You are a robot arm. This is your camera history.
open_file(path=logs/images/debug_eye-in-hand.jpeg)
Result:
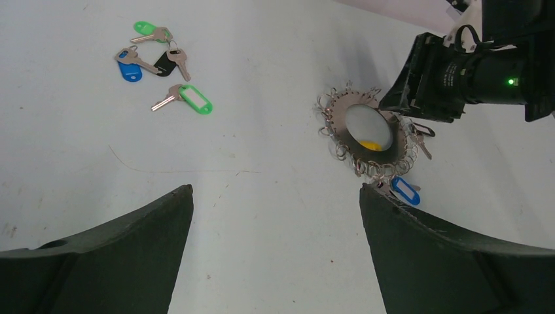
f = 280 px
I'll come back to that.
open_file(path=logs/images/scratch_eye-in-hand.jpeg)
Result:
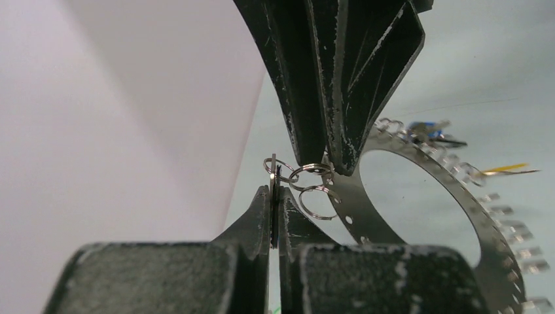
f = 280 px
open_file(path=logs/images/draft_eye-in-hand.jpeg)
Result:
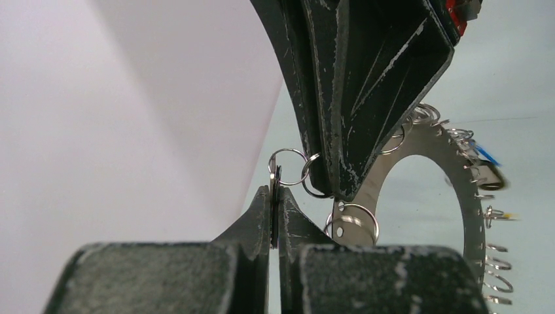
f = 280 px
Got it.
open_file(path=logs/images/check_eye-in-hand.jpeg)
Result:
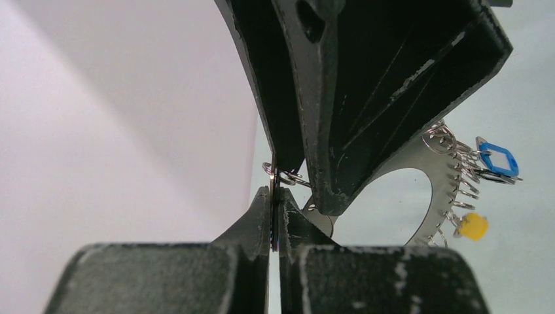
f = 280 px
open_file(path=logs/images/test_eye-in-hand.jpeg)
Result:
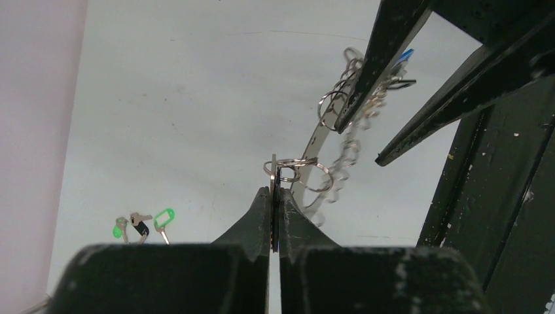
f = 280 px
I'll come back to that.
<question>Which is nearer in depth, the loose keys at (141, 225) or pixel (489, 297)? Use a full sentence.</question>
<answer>Looking at the loose keys at (141, 225) and pixel (489, 297), the camera sits closer to pixel (489, 297).</answer>
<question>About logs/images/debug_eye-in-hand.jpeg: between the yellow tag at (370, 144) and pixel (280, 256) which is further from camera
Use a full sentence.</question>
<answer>Of the yellow tag at (370, 144) and pixel (280, 256), the one farther from the camera is the yellow tag at (370, 144).</answer>
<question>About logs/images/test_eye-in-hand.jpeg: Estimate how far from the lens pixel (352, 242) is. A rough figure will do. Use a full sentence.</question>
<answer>From the lens, pixel (352, 242) is about 16 in away.</answer>
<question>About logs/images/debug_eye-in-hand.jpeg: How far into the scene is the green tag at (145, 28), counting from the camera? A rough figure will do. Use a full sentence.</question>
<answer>The green tag at (145, 28) sits 15 in from the camera.</answer>
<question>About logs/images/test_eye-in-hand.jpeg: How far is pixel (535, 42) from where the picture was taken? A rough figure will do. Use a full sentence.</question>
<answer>The range from the camera to pixel (535, 42) is 3 in.</answer>
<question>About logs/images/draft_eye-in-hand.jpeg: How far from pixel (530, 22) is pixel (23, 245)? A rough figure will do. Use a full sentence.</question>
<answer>A straight line from pixel (23, 245) to pixel (530, 22) would be 35 in long.</answer>
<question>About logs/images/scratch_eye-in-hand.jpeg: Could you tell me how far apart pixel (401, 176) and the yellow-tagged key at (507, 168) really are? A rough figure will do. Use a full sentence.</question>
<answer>The vector from pixel (401, 176) to the yellow-tagged key at (507, 168) has a length of 5 in.</answer>
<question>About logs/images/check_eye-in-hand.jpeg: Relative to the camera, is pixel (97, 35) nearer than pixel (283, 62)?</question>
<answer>no</answer>
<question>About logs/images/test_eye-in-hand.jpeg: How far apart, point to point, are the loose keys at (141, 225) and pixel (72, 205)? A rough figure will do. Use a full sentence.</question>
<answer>The loose keys at (141, 225) and pixel (72, 205) sit about 8 in from each other.</answer>
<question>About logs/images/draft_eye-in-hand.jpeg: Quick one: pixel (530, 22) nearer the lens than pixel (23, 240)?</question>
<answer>yes</answer>
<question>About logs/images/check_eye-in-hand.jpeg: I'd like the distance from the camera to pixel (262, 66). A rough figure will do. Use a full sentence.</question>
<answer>The image puts pixel (262, 66) at a depth of 4 in.</answer>
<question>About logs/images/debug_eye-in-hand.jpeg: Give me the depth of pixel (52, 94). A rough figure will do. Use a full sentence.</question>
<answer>The depth of pixel (52, 94) is 12 in.</answer>
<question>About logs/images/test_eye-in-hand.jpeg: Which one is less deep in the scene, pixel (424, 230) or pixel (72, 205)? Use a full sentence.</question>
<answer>Of pixel (72, 205) and pixel (424, 230), the one nearer the lens is pixel (424, 230).</answer>
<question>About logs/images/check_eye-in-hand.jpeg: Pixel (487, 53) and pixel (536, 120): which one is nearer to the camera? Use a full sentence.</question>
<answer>Pixel (487, 53) and pixel (536, 120) differ in depth, and the closer of them is pixel (487, 53).</answer>
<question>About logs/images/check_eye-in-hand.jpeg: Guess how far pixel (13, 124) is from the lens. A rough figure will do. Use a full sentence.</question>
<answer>The distance between the camera and pixel (13, 124) comes out to 21 in.</answer>
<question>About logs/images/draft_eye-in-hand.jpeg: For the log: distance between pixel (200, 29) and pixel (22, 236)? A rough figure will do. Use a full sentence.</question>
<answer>The 3D distance between pixel (200, 29) and pixel (22, 236) comes to 23 in.</answer>
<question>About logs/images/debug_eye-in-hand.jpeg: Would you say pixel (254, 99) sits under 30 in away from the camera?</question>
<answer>yes</answer>
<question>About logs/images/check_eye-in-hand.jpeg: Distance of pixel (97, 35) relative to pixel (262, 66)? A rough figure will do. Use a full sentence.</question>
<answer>The estimated distance from pixel (97, 35) to pixel (262, 66) is 28 in.</answer>
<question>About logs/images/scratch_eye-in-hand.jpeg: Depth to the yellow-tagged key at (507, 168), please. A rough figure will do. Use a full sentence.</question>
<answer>The scene depth at the yellow-tagged key at (507, 168) is 12 in.</answer>
